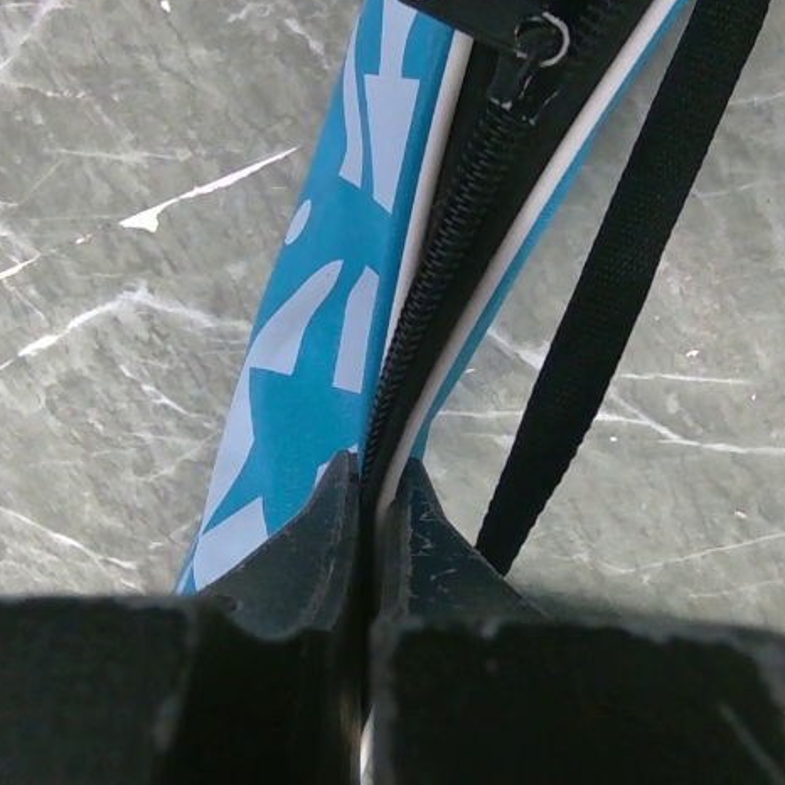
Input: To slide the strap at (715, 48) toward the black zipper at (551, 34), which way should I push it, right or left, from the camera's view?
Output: left
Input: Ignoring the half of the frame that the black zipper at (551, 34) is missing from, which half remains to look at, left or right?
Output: right
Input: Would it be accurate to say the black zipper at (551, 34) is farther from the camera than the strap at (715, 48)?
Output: no
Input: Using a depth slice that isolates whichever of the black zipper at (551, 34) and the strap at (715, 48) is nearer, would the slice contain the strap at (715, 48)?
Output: no
